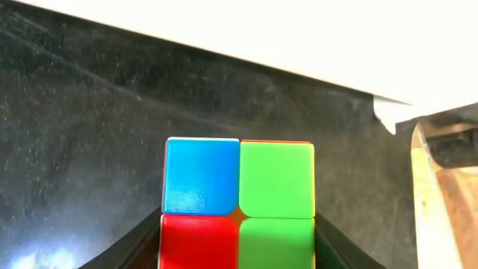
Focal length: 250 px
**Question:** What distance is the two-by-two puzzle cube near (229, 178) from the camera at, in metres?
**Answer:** Approximately 0.079 m.

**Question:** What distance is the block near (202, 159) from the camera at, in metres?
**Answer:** Approximately 0.080 m.

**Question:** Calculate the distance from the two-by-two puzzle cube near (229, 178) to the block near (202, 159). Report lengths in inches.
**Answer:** Approximately 0.4 in.

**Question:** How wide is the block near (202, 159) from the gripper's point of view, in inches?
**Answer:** Approximately 0.9 in.

